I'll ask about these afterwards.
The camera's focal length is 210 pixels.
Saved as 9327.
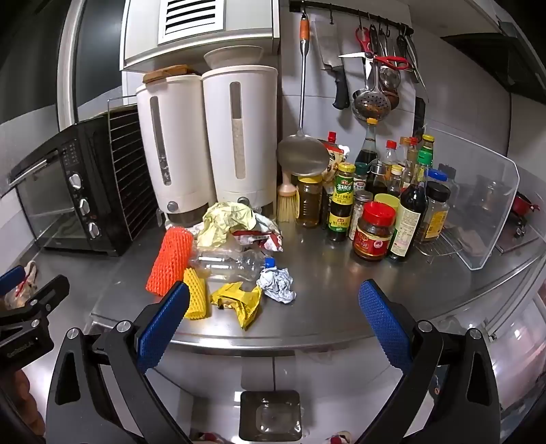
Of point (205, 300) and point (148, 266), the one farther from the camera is point (148, 266).
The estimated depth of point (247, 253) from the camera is 15 inches.
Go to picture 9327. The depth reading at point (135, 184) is 19 inches.
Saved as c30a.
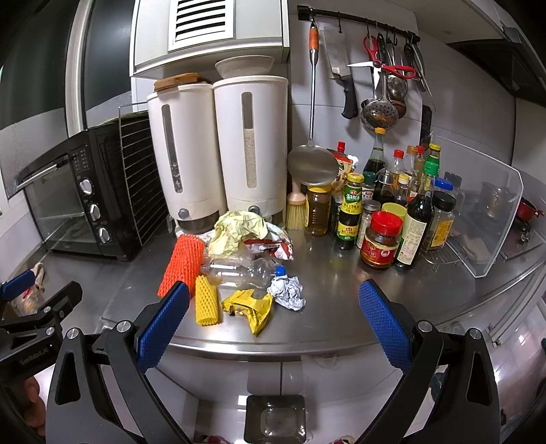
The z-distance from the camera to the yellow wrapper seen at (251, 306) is 12 inches.
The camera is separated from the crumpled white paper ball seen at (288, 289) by 13 inches.
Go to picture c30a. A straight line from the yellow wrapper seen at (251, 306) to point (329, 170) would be 13 inches long.
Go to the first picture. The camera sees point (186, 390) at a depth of 24 inches.
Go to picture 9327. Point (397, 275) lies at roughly 15 inches from the camera.
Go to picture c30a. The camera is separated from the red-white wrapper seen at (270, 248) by 17 inches.
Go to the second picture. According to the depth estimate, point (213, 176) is 19 inches from the camera.
